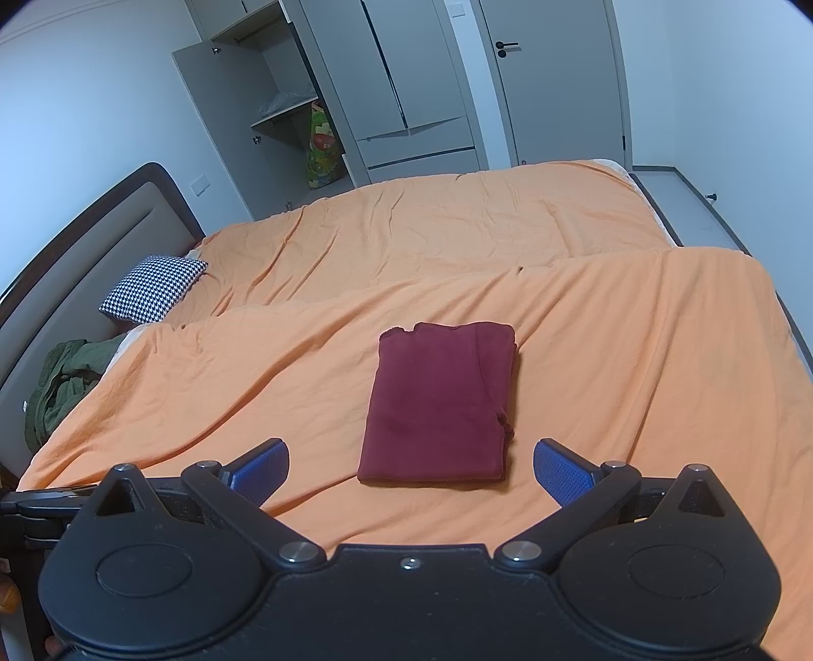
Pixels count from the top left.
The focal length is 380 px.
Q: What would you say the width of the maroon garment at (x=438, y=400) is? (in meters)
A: Approximately 0.193 meters.
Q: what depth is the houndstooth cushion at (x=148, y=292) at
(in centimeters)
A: Somewhere near 132.0 centimeters.
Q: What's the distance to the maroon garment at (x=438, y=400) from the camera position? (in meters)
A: Close to 0.527 meters.
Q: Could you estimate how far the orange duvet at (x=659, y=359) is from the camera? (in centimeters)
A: 45.7 centimeters, roughly.
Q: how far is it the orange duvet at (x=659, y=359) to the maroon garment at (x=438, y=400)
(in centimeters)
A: Roughly 32.3 centimeters.
